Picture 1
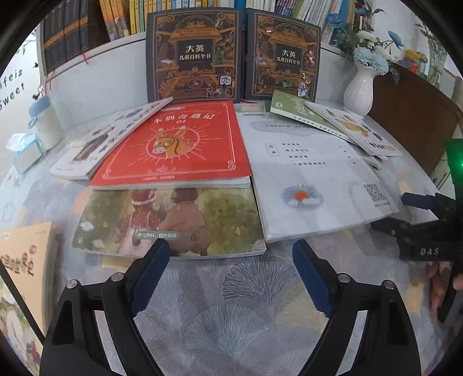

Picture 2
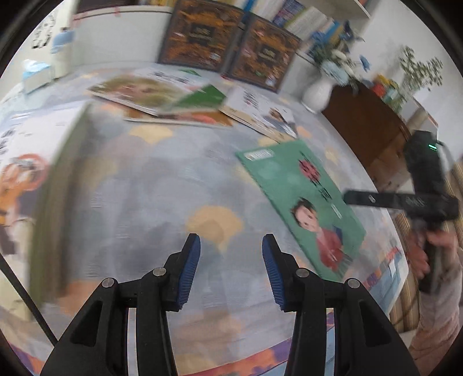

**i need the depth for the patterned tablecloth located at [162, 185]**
0.173 m

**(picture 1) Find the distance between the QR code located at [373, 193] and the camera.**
0.149 m

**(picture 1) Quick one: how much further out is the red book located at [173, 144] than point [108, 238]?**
0.082 m

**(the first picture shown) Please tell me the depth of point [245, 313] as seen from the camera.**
0.101 m

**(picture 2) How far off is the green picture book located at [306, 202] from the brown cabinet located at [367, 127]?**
0.534 m

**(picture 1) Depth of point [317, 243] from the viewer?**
0.137 m

